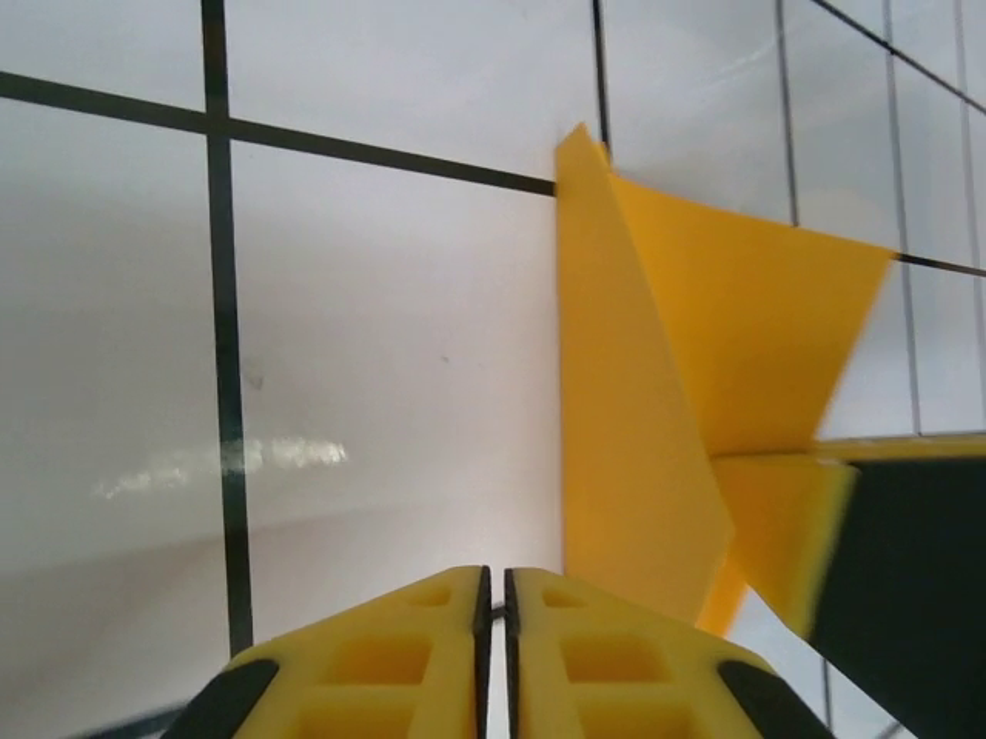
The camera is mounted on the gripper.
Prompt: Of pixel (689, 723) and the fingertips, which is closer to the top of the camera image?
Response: The fingertips are nearer the top of the camera image than pixel (689, 723).

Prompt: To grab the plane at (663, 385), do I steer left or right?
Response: Easy: right.

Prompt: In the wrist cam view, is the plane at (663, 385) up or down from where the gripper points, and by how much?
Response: Target offset 1.4 centimetres up.

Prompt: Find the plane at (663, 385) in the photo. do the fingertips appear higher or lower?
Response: The fingertips are lower in the photo.

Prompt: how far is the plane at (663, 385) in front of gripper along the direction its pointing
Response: The plane at (663, 385) is 4.2 centimetres ahead.

